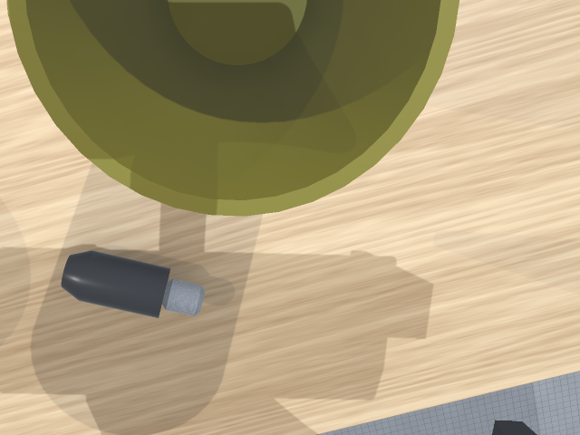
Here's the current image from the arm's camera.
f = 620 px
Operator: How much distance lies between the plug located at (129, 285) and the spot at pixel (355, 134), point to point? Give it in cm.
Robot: 12 cm
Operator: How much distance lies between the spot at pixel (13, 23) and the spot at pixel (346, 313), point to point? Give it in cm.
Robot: 17 cm
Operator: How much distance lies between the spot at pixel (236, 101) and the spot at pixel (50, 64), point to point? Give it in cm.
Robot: 7 cm
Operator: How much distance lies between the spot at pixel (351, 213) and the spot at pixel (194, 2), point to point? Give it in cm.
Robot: 9 cm
